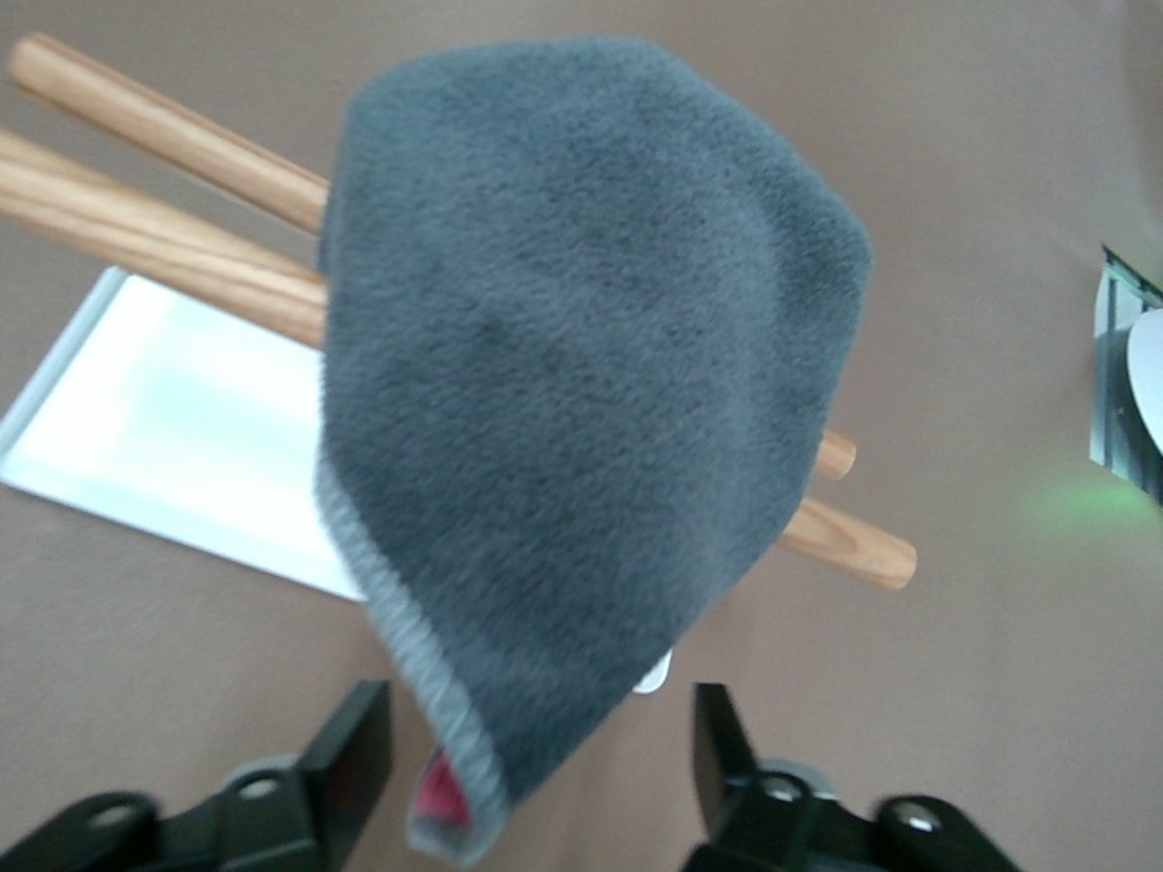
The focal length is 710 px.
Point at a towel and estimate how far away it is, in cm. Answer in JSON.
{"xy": [595, 277], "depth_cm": 12.3}
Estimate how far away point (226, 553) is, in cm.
23.1
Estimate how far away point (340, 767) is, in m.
0.125
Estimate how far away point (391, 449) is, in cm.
10.7
